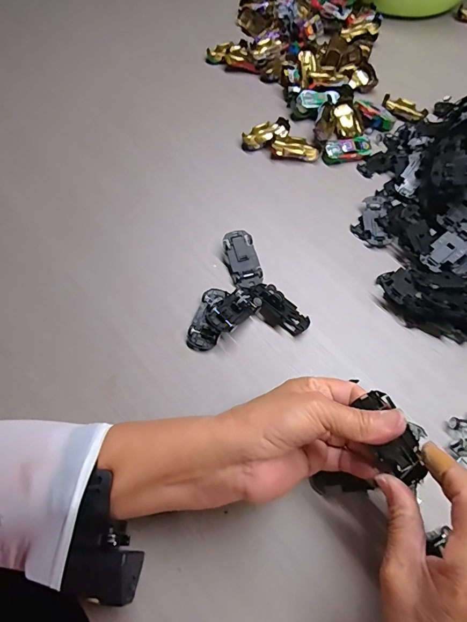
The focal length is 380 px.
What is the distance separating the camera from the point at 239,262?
0.401m

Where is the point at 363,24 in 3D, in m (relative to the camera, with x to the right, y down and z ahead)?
(0.210, -0.463, 0.619)

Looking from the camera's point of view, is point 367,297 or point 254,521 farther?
point 367,297

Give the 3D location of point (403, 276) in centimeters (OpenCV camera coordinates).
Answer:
(17.6, -3.5, 39.7)

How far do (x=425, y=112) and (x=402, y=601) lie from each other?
573mm

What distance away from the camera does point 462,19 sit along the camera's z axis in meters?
0.675

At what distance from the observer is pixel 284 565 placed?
28.7 centimetres

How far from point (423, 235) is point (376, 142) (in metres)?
0.176

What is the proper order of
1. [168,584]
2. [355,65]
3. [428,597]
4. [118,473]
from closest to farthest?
[428,597] < [118,473] < [168,584] < [355,65]

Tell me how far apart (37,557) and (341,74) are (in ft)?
2.138

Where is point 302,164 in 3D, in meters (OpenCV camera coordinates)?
(0.089, -0.189, 0.494)

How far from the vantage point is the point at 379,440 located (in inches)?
9.82

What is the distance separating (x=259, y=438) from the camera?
24.1 cm

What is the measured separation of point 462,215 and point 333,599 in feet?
1.252

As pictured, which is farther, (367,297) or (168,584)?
(367,297)

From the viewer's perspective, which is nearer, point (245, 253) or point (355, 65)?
point (245, 253)

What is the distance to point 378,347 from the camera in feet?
1.211

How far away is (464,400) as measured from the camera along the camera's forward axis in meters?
0.345

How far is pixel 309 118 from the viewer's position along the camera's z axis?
0.523 m

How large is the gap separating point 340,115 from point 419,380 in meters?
0.369

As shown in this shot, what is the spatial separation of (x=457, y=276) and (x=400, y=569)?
0.940 feet

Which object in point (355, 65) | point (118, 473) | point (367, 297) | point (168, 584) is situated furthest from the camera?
point (355, 65)

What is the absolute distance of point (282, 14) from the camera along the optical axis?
0.627m
